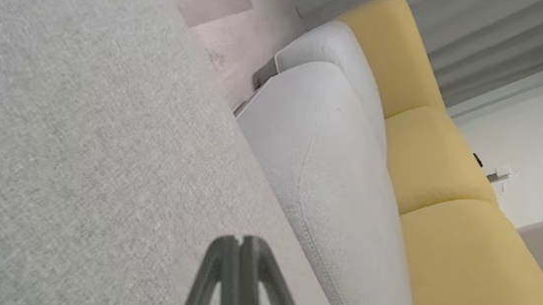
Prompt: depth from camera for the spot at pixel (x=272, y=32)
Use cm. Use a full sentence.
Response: The spot at pixel (x=272, y=32) appears at a camera distance of 249.6 centimetres.

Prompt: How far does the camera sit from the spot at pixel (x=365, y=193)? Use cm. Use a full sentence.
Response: Measured from the camera, the spot at pixel (x=365, y=193) is 94.2 centimetres away.

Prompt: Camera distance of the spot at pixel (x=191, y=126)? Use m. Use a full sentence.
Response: The spot at pixel (x=191, y=126) sits 0.291 metres from the camera.

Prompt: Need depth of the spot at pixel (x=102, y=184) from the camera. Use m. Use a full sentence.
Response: The range from the camera to the spot at pixel (x=102, y=184) is 0.188 metres.

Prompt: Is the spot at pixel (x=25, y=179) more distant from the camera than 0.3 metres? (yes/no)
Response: No

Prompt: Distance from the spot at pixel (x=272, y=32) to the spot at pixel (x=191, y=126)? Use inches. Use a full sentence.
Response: The spot at pixel (x=191, y=126) and the spot at pixel (x=272, y=32) sit about 89.7 inches from each other.

